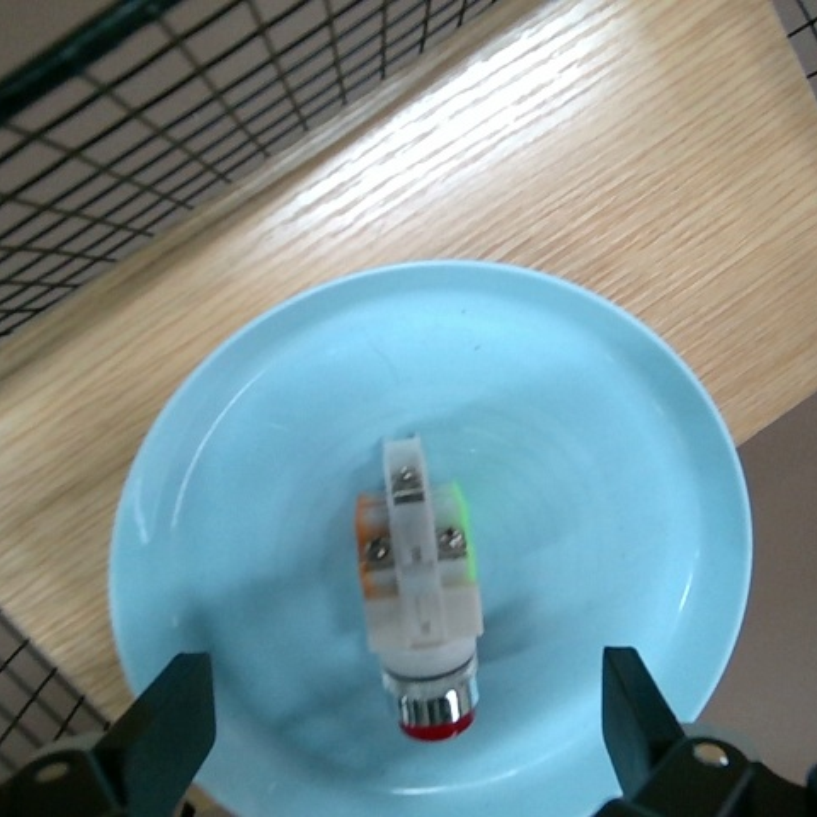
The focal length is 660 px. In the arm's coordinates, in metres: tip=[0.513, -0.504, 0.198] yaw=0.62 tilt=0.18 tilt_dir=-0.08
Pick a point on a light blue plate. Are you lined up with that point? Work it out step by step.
Light blue plate: pixel (586, 446)
Spot straight below the gripper: (409, 646)
Gap right in the image: about 0.060 m
Gap up in the image: about 0.042 m
Image right, in the arm's axes = (cos(yaw), sin(yaw)) = (cos(0.62), sin(0.62)) = (0.814, 0.581)
Image up, in the arm's axes = (-sin(yaw), cos(yaw)) = (-0.581, 0.814)
Move = gap right * image right + gap up * image up = 0.060 * (0.814, 0.581) + 0.042 * (-0.581, 0.814) = (0.024, 0.069) m
New position = tip + move = (0.513, -0.504) + (0.024, 0.069) = (0.537, -0.435) m
Distance to move = sqrt(0.024^2 + 0.069^2) = 0.073 m
Lined up (within 0.02 m)? 0.073 >= 0.02, so no
